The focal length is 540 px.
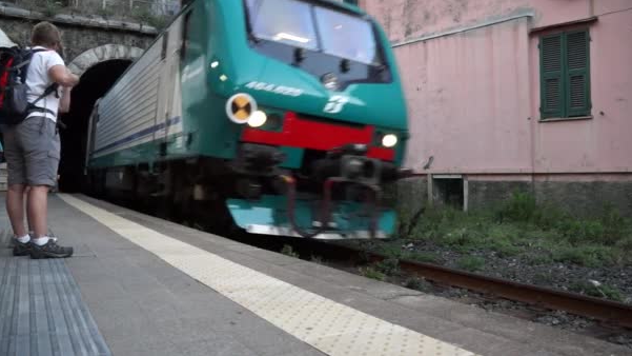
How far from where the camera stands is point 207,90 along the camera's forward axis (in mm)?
4946

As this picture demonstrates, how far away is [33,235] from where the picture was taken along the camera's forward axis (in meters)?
3.71

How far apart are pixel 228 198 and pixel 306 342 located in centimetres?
303

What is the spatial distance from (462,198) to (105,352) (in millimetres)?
8698

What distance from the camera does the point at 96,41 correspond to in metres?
16.5

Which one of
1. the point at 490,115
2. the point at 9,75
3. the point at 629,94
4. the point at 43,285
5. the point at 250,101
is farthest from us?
the point at 490,115

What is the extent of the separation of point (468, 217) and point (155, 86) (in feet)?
16.3

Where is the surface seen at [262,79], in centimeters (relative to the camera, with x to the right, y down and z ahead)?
(-47, -87, 473)

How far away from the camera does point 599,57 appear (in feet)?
26.0

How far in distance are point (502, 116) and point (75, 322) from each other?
323 inches

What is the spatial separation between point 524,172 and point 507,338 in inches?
280

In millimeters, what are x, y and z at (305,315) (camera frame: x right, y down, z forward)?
(-48, 620, 2424)

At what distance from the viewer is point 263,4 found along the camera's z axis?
522 centimetres

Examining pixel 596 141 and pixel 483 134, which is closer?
pixel 596 141

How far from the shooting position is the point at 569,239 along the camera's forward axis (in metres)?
6.45

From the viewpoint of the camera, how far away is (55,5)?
1585cm

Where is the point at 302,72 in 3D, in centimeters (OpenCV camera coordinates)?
(-13, -99, 504)

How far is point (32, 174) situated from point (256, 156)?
1779 millimetres

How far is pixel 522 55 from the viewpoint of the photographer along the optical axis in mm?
8833

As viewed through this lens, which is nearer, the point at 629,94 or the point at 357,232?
the point at 357,232

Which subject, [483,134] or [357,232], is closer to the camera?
[357,232]

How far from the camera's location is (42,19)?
15.5 m

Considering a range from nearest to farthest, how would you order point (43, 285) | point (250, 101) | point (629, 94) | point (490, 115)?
point (43, 285) < point (250, 101) < point (629, 94) < point (490, 115)
